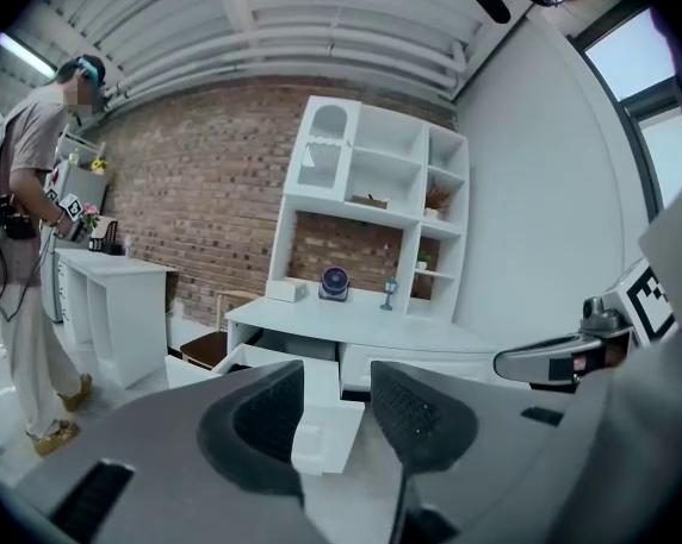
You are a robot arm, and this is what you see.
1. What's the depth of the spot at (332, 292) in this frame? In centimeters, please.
Close to 98.4 centimeters.
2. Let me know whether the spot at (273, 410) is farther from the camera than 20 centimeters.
Nope
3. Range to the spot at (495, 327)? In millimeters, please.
Estimated at 754 millimeters.
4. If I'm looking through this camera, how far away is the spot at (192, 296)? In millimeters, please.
It's 1093 millimeters away.
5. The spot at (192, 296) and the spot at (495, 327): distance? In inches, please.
Approximately 76.0 inches.
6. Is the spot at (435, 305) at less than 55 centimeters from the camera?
Nope
